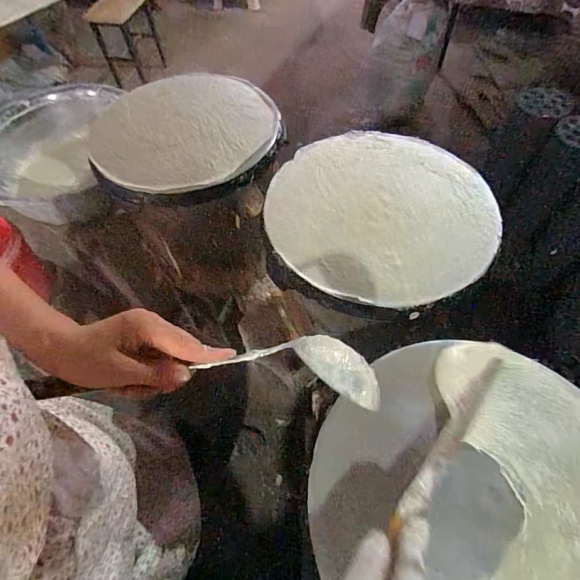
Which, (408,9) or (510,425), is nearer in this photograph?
(510,425)

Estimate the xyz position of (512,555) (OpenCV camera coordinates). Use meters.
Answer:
(0.223, 0.267, 0.388)

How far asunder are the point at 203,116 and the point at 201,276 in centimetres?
38.4

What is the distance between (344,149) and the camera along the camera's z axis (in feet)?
2.392

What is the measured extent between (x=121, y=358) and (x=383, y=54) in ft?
7.607

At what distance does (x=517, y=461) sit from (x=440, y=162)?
49.8 cm

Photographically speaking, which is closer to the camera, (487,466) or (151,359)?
(151,359)

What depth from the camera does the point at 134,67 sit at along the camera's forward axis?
2.453 meters

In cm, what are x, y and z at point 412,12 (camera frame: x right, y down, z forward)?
(57.0, -129.4, 180.8)

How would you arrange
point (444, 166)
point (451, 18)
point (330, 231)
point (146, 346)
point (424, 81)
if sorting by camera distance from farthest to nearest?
point (424, 81), point (451, 18), point (444, 166), point (330, 231), point (146, 346)

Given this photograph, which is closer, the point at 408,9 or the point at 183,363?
the point at 183,363

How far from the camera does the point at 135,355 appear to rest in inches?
13.30

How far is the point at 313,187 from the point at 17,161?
39.56 inches

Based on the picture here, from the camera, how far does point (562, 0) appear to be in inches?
49.58

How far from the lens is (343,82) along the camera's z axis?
94.75 inches

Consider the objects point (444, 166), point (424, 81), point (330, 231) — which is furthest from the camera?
point (424, 81)

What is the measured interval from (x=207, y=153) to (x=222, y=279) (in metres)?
0.360

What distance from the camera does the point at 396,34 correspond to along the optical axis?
1970 millimetres

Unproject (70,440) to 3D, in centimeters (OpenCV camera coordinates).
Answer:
(-23.0, 15.8, 40.5)

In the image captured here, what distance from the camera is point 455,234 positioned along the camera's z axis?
2.029ft

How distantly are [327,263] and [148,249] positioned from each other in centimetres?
55.3

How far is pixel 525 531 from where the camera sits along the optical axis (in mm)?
400

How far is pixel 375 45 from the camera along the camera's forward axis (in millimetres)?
2096
